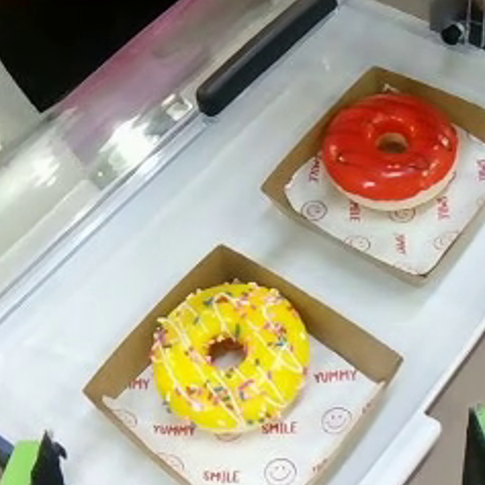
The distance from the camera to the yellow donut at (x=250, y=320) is 43 cm.
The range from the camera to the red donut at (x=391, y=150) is 50 cm.
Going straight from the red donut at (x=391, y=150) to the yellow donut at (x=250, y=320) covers 16 cm.
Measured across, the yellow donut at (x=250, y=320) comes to 9 cm.
